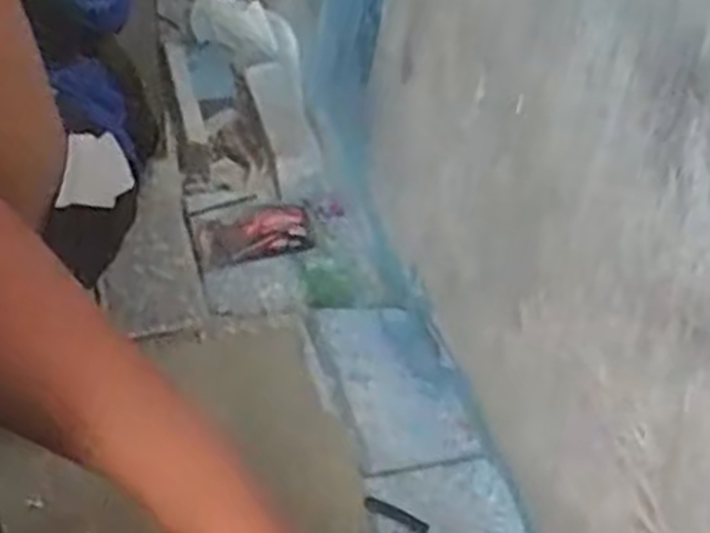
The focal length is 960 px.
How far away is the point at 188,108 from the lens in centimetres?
126.5

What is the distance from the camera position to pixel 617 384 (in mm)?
631

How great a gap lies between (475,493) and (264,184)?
1.865ft

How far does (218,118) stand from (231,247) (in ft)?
0.944

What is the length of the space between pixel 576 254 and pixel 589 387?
3.65 inches

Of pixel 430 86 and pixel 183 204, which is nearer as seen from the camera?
pixel 430 86

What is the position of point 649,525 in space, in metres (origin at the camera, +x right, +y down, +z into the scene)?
(0.189, 0.166, 0.624)

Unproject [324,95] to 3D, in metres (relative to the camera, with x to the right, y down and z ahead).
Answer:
(-0.037, -0.208, 1.168)

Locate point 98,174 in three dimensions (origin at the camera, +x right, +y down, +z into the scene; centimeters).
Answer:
(-18.7, -6.7, 69.7)

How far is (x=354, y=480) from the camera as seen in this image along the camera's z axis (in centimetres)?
81.7

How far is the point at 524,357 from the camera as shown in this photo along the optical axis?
779mm

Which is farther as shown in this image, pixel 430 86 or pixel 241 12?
pixel 241 12

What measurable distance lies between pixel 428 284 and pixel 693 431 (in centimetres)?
42.5

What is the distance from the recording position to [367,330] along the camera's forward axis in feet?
3.141

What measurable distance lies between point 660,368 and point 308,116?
0.712 metres

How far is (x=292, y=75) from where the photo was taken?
1249 mm

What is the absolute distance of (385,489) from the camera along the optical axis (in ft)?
2.660

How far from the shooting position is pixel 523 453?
801 mm

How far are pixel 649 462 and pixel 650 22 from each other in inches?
10.60

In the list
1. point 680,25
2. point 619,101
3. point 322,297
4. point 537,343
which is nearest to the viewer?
point 680,25

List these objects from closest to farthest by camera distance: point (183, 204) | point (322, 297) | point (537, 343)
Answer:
point (537, 343) → point (322, 297) → point (183, 204)

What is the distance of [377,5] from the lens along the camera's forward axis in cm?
100.5

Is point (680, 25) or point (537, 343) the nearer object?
point (680, 25)
